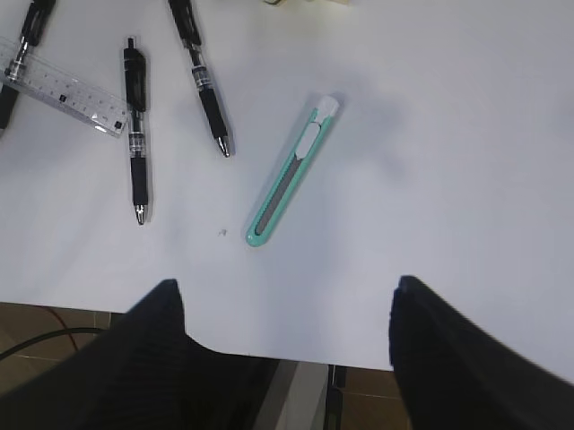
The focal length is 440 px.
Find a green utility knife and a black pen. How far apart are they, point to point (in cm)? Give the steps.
Green utility knife: pixel (296, 166), depth ≈ 33.1 cm
Black pen: pixel (204, 87), depth ≈ 34.0 cm
Gap across the image ≈ 9.4 cm
Depth gap = 34.0 - 33.1 = 0.9 cm
Distance = √(gap across the image² + depth gap²) = √(9.4² + 0.9²) = 9.4 cm
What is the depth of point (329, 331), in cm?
34.2
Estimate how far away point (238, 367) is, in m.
0.755
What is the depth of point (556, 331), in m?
0.318
